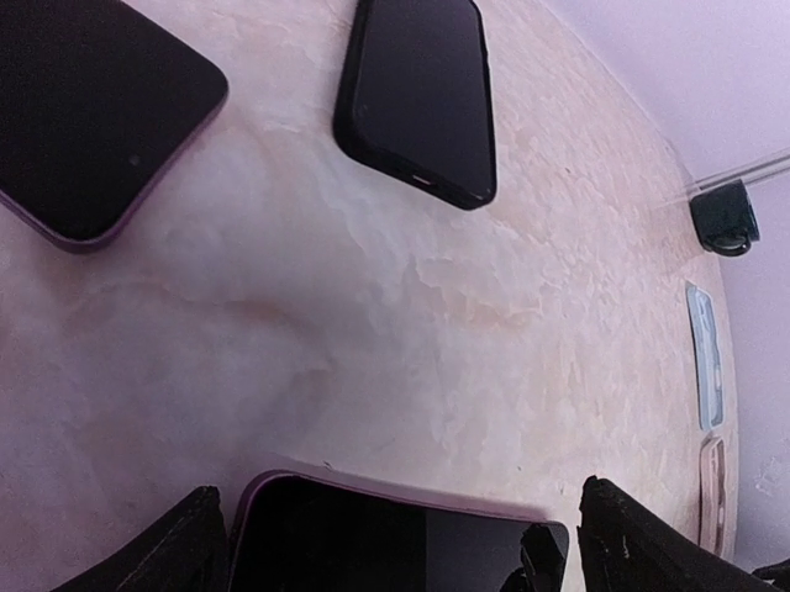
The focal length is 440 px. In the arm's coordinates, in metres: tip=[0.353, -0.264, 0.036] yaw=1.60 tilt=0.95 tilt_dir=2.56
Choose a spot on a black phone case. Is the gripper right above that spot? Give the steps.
Black phone case: pixel (368, 154)
Going straight down, the gripper lands at: (345, 497)
Offset right in the image ≈ 0.008 m
Offset up in the image ≈ 0.111 m
Image right, in the arm's axes = (cos(yaw), sin(yaw)) = (cos(1.60), sin(1.60)) = (-0.029, 1.000)
Image up, in the arm's axes = (-sin(yaw), cos(yaw)) = (-1.000, -0.029)
Move = offset right × image right + offset up × image up = 0.008 × (-0.029, 1.000) + 0.111 × (-1.000, -0.029) = (-0.111, 0.005) m
Target = tip + move = (0.353, -0.264) + (-0.111, 0.005) = (0.242, -0.259) m
Distance to move = √((-0.111)² + 0.005²) = 0.111 m
Lined up (within 0.02 m)? 0.111 ≥ 0.02, so no
